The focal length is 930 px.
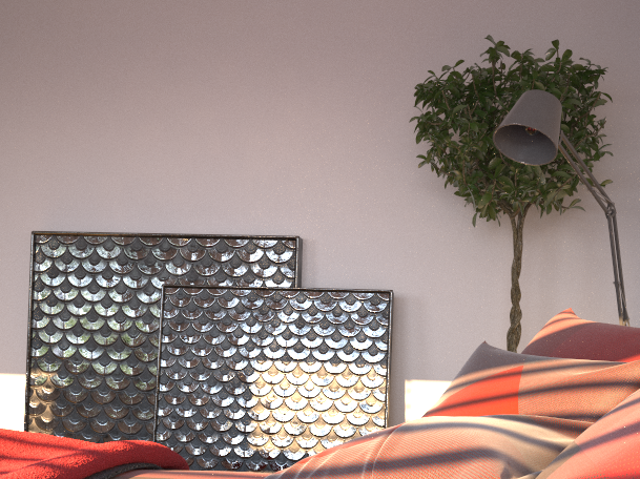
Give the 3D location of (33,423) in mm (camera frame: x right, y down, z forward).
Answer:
(-1317, 845, 4232)

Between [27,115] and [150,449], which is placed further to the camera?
[27,115]

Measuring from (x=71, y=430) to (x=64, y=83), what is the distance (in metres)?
1.60

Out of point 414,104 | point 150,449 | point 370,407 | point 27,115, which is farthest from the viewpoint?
point 27,115

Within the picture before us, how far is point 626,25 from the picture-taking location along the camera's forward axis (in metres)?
4.07

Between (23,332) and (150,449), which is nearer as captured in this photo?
(150,449)

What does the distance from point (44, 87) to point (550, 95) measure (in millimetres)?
2599

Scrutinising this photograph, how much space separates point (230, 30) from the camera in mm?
4327

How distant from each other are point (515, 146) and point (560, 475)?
1971mm

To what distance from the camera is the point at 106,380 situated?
420 centimetres

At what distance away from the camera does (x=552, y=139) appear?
2682 millimetres

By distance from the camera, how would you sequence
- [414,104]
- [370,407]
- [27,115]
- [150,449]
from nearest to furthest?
[150,449], [370,407], [414,104], [27,115]

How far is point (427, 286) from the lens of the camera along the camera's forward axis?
4.13m

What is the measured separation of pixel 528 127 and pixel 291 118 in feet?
5.52

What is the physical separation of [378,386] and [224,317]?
74cm

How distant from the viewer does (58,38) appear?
4.45 m

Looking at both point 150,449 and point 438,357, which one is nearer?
point 150,449

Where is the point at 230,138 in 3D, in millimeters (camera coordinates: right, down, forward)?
(-404, -455, 4301)

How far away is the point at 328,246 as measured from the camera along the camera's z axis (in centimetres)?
420

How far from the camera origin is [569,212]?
4.05 metres

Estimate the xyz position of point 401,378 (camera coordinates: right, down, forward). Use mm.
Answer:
(367, 622, 4121)

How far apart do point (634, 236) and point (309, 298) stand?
4.67 ft

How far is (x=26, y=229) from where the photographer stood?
4428 millimetres
